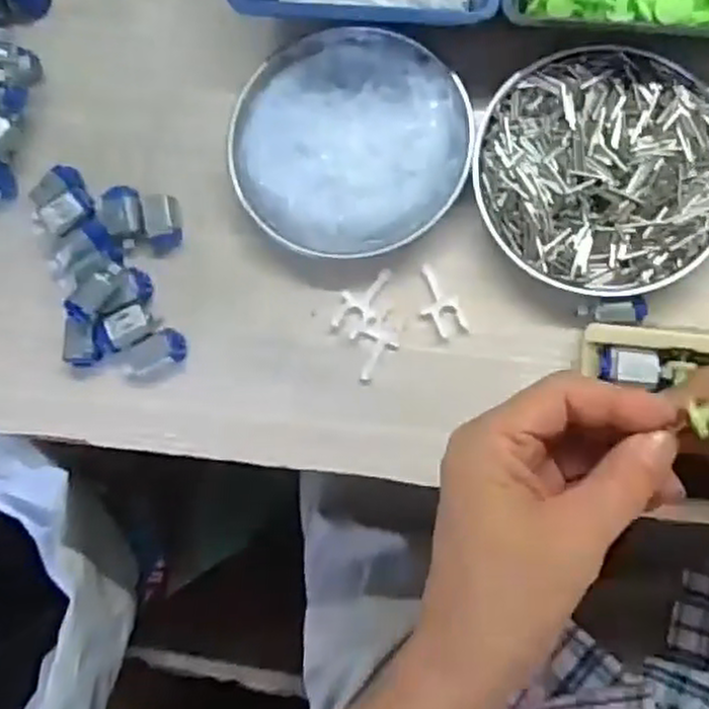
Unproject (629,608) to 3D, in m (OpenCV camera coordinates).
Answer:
(0.182, 0.164, 0.509)

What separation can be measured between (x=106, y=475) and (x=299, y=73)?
15.07 inches

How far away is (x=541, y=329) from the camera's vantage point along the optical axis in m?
0.39

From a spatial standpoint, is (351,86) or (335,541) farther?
(335,541)

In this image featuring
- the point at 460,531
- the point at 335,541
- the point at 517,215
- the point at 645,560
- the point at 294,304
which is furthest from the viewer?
the point at 335,541

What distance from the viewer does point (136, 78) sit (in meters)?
0.44

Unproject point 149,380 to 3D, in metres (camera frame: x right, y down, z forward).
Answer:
(-0.109, 0.011, 0.435)

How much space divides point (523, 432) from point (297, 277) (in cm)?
17.9

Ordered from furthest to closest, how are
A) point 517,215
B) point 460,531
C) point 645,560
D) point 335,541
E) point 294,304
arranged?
point 335,541 → point 645,560 → point 294,304 → point 517,215 → point 460,531

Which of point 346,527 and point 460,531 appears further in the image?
point 346,527

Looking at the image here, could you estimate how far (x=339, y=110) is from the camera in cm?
41.3

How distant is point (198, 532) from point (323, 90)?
774mm

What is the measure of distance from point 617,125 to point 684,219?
6.0 cm

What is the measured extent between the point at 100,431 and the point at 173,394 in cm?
4.4

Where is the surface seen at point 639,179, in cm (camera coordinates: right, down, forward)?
(14.6, -8.9, 36.7)

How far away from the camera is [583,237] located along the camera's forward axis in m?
0.37

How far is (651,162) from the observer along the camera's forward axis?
36.6cm

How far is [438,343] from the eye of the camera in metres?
0.41

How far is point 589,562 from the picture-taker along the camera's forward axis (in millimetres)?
282

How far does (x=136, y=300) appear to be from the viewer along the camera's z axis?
42.8 centimetres

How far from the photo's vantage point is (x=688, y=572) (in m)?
0.50

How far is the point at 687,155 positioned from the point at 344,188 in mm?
180
